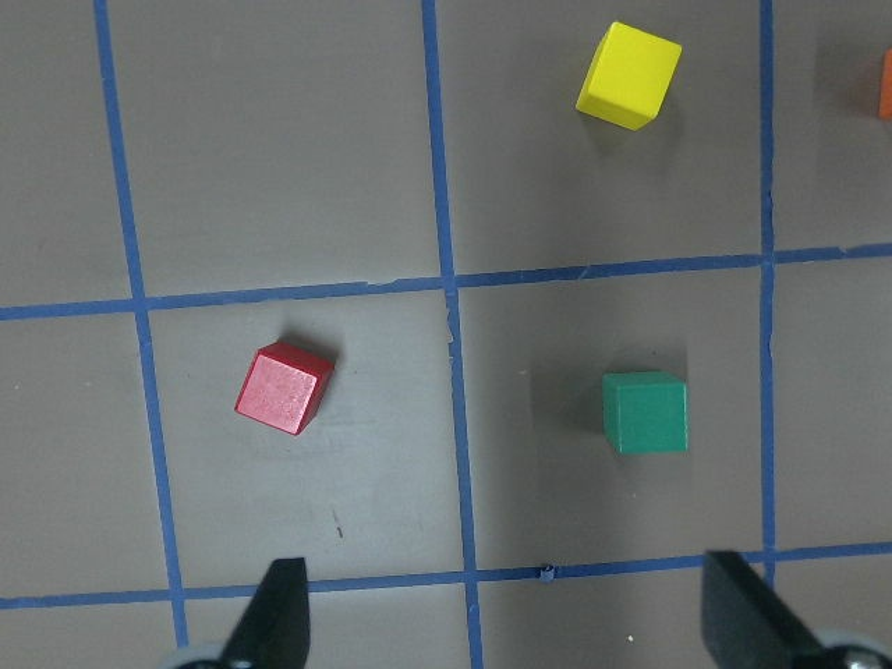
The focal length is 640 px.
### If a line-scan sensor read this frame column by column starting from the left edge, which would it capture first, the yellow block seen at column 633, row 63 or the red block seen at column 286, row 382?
the red block

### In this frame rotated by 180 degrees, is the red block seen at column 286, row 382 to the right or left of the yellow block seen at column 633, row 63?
right

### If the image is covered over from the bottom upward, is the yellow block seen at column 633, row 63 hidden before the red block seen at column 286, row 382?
no

